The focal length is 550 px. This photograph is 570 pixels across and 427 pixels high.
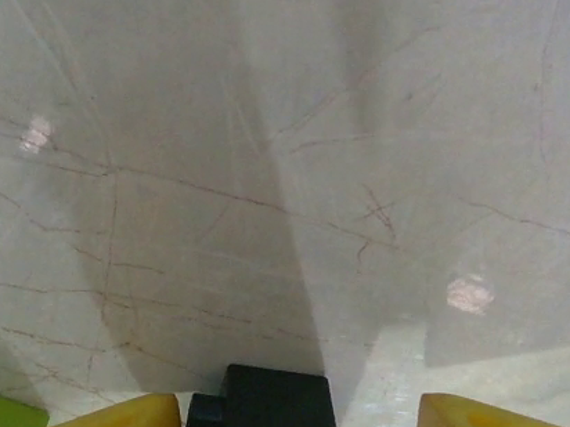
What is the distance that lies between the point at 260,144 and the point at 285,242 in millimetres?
17

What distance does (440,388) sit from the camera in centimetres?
10.6

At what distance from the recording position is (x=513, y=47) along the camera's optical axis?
77 millimetres

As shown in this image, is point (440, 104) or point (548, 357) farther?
point (548, 357)

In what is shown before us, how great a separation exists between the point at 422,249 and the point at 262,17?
0.046 meters

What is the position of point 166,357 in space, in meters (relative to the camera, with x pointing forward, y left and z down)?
(0.098, 0.021, 0.026)

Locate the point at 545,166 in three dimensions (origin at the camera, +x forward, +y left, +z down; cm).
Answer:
(8.6, -4.2, -0.8)

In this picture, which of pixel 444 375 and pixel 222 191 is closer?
pixel 222 191

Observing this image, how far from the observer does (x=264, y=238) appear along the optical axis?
88mm

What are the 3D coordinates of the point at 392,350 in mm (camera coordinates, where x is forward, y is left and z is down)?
(101, -20, 26)

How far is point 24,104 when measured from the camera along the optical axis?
0.249 feet

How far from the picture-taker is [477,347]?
0.335 feet

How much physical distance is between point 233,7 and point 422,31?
26 mm

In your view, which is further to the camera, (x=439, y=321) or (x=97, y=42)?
(x=439, y=321)

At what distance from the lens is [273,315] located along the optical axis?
0.095 metres

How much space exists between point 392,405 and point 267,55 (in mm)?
72

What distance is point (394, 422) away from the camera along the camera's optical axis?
110mm

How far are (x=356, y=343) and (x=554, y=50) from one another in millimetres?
58

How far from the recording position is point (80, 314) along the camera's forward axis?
3.64 inches

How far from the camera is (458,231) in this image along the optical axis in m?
0.090

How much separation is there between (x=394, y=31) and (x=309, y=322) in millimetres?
51
